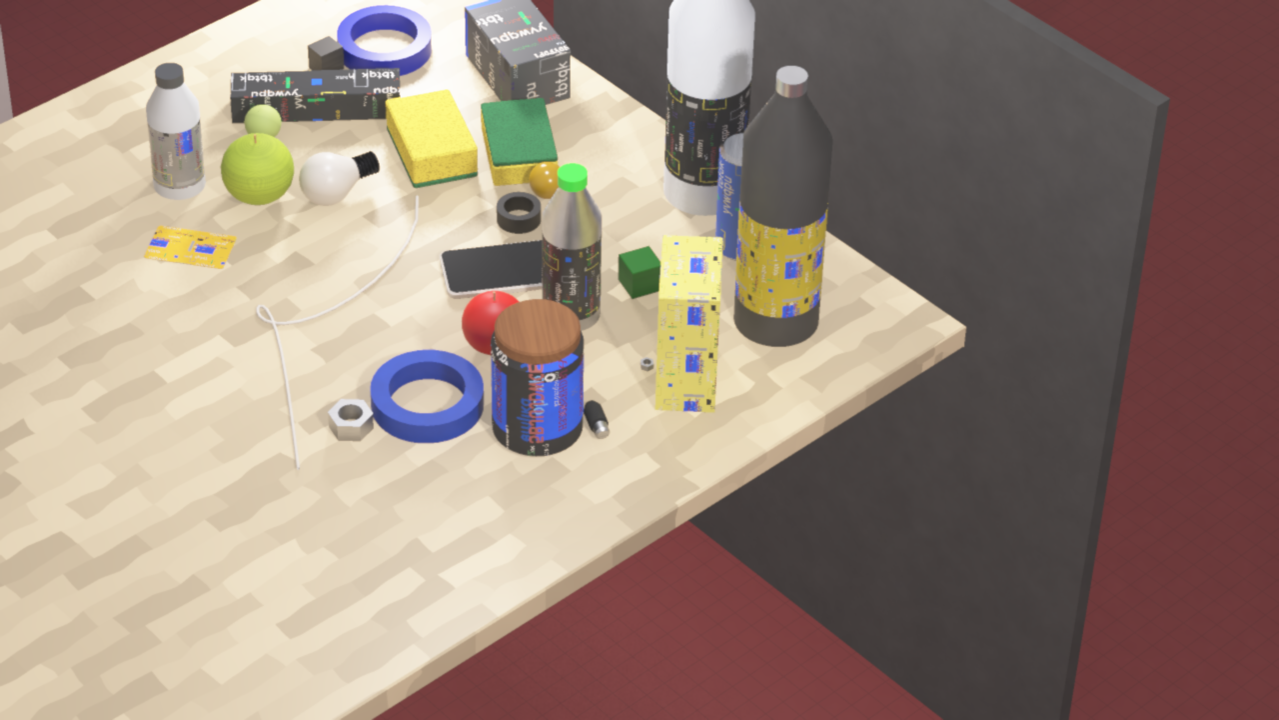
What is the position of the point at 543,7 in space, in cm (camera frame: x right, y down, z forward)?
(-15.8, -57.8, 531.4)

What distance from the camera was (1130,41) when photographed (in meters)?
5.278

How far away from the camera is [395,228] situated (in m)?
3.420

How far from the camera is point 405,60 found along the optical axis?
3.608m

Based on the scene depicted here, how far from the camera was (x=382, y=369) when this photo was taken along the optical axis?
10.559 feet

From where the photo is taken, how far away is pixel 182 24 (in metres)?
5.257

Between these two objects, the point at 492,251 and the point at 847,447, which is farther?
the point at 847,447

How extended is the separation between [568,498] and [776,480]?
111.9cm

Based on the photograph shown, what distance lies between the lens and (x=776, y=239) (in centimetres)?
319.8

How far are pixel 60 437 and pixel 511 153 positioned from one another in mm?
600

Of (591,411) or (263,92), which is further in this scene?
(263,92)

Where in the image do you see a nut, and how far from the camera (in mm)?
(351,427), 3162 mm

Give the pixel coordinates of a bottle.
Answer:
[175,135]

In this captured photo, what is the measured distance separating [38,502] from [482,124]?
0.711 m

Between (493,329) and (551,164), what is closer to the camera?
(493,329)

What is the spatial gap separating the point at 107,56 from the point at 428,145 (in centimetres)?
185.5

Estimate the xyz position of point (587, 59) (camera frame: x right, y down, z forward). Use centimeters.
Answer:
(-6.7, -38.1, 410.9)

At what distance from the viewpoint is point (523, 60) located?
3.534 meters

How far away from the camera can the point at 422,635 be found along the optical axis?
9.787 ft
